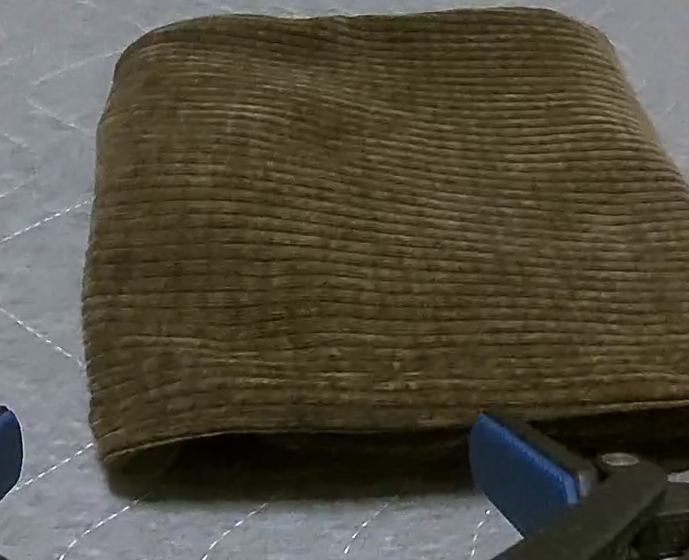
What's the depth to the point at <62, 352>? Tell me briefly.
Measured from the camera, the point at <62, 352> is 0.281 m away.
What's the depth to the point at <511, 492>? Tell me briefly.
The point at <511, 492> has a depth from the camera of 0.125 m.
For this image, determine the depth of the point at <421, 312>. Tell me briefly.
In camera coordinates, the point at <421, 312> has a depth of 0.259 m.
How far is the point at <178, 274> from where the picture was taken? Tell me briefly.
From the lens, the point at <178, 274> is about 0.252 m away.
